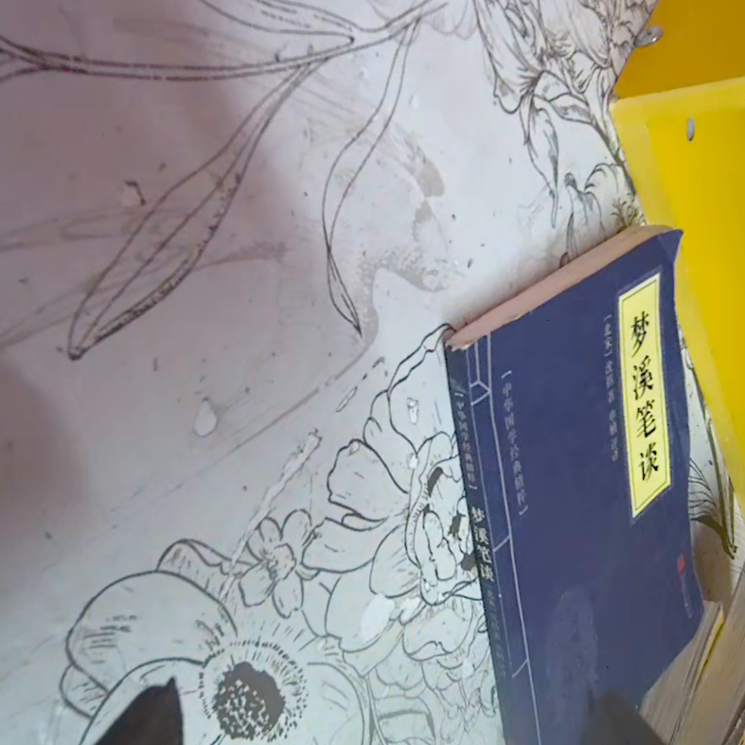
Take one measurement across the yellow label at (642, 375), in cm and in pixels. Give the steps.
Physical size: about 9.0 cm
Edge pixels: (637, 284), (651, 501)
Size in pixels = sqrt((651 - 637)^2 + (501 - 284)^2) = 217 px
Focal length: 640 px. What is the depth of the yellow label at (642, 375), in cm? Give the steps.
Depth = focal length * physical size / size in pixels = 640 * 9.0 / 217 = 26.5 cm
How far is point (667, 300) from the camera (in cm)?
26.5
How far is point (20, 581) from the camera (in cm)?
11.2
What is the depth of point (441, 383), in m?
0.191
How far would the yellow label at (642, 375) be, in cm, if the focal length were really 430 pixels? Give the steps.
Depth = focal length * physical size / size in pixels = 430 * 9.0 / 217 = 17.8 cm
